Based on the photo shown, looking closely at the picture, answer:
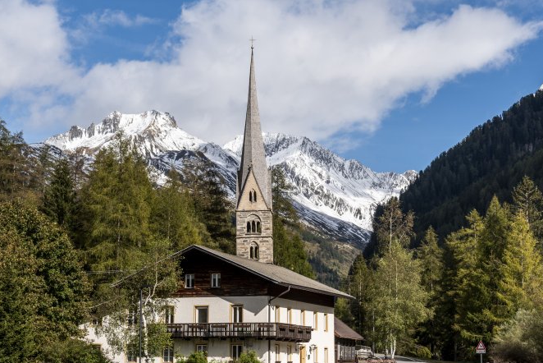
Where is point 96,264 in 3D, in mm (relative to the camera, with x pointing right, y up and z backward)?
(-13133, -6245, -61723)

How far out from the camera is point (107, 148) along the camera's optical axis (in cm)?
7111

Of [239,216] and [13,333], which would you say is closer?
[13,333]

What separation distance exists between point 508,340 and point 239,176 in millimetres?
30348

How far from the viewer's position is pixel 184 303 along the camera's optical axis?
192 feet

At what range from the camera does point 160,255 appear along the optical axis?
4995 cm

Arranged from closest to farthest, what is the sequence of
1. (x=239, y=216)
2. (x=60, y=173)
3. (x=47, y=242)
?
(x=47, y=242)
(x=60, y=173)
(x=239, y=216)

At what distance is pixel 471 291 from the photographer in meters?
78.4

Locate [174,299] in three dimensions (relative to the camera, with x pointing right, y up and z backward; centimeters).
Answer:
(-691, -837, -5859)

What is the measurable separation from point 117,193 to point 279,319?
54.1ft

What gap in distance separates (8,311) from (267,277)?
1768 cm

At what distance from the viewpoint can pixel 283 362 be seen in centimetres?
5867

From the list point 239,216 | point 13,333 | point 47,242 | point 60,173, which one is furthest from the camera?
point 239,216

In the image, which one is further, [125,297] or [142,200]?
[142,200]

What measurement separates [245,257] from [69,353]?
29226 mm

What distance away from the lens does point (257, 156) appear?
258 ft

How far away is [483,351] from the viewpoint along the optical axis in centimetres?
5931

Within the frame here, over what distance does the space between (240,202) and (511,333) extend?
27.3m

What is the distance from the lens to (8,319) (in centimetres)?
4317

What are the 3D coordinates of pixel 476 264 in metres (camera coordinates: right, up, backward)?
(19.59, -7.95, -79.26)

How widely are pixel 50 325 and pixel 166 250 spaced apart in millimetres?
8205

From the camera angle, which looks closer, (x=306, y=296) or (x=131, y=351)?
(x=131, y=351)

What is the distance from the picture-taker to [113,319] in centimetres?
4742
